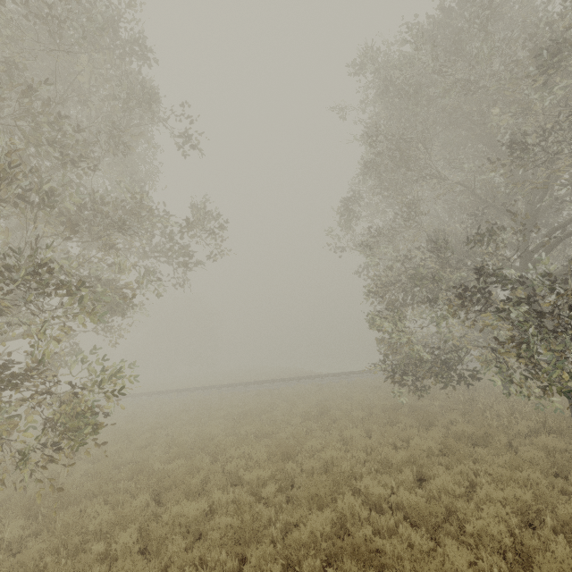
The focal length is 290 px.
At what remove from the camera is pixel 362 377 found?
26500 mm

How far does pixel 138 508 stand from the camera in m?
6.14

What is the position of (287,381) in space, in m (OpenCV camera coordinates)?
(0.13, 9.02, 27.09)

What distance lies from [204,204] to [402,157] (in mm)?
8007

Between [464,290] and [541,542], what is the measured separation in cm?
488

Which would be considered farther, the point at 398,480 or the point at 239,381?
the point at 239,381

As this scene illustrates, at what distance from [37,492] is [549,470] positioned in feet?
38.3

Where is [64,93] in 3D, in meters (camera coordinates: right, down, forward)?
(-5.95, -5.18, 7.70)

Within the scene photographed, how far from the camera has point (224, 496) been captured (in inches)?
264

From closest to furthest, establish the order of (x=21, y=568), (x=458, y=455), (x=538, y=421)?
(x=21, y=568)
(x=458, y=455)
(x=538, y=421)

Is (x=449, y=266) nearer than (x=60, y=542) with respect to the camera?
No

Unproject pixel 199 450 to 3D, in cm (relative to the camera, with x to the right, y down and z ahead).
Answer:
(-326, 620, 1082)

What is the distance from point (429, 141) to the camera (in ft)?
39.1

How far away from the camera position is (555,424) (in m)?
8.93

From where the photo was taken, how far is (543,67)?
6.34 m

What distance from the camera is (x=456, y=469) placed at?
7.19 meters

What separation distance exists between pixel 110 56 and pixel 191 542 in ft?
39.2

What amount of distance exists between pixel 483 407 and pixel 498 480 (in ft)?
23.3

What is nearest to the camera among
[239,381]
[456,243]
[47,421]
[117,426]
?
[47,421]

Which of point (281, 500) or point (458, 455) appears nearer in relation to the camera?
point (281, 500)
